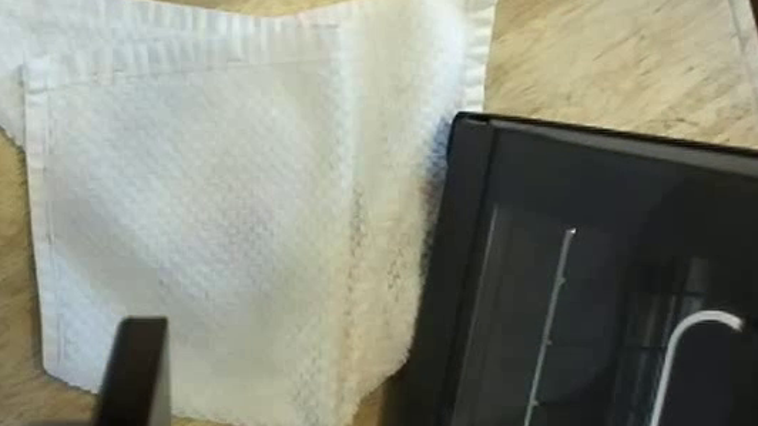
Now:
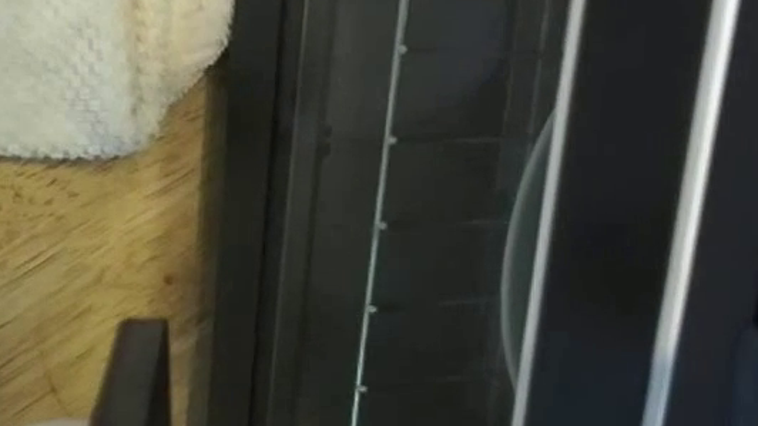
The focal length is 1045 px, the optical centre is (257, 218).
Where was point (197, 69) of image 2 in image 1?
[382, 376]
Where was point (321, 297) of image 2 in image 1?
out of view
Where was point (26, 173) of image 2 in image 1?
out of view
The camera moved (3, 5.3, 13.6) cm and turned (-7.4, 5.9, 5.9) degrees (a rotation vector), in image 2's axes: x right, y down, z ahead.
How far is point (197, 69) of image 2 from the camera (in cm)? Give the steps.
In image 1: (382, 376)
Lens distortion: small
With the camera's turn undone = (382, 376) rotated by (7.4, -5.9, -5.9) degrees = (281, 231)
Parallax in y = 231 - 69 = 162 px
Pixels from centre = 231 - 218 = 13 px
Depth = (focal length × move down - pixels from centre × move ahead) / parallax = (1045 × 5.3 - 13 × 13.6) / 162 = (5538.5 - 176.8) / 162 = 5361.7 / 162 = 33.1 cm
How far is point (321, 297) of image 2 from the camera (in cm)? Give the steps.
In image 1: out of view, so can't triangulate
Estimated depth ≈ 32.4 cm
